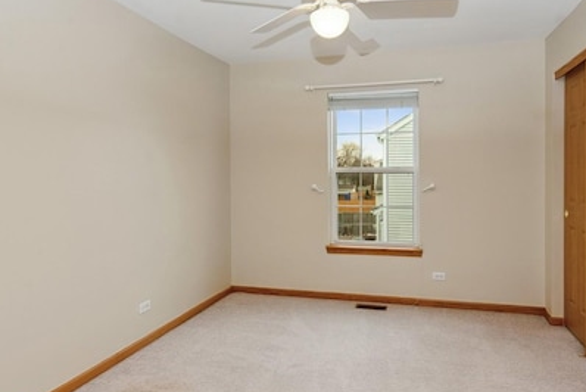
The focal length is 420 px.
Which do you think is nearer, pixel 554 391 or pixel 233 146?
pixel 554 391

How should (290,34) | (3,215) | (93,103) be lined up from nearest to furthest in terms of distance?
(3,215) < (93,103) < (290,34)

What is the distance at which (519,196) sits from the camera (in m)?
3.68

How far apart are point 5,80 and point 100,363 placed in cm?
181

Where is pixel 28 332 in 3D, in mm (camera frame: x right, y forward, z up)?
(-1400, 2350, -721)

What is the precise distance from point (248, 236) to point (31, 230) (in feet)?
7.85

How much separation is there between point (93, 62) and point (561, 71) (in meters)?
3.38

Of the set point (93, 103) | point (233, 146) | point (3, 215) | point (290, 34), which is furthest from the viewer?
point (233, 146)

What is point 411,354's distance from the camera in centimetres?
296

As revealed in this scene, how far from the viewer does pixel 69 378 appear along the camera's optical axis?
262cm

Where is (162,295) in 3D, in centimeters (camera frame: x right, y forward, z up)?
(-104, 348, -80)

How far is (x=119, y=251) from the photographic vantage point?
3013mm

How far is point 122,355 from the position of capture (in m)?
3.03

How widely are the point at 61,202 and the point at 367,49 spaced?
2828mm

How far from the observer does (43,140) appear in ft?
7.85

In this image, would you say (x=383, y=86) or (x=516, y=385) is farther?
(x=383, y=86)

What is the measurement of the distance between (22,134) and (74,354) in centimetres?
134

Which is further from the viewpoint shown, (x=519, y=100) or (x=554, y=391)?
(x=519, y=100)

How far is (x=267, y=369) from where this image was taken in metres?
2.81

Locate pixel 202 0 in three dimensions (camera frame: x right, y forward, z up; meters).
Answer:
(-0.60, 2.81, 1.33)

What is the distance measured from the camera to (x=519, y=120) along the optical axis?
11.9 feet

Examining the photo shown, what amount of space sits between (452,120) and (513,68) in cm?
69

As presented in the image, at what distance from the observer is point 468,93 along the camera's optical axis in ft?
12.3
